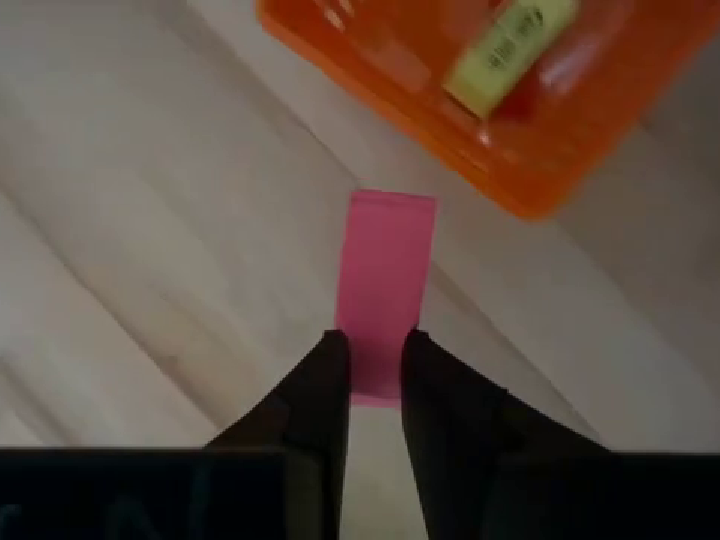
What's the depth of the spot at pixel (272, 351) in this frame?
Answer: 9.1 inches
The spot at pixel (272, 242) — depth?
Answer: 8.7 inches
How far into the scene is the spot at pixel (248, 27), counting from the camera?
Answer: 8.2 inches
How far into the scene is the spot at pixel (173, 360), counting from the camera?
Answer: 9.4 inches
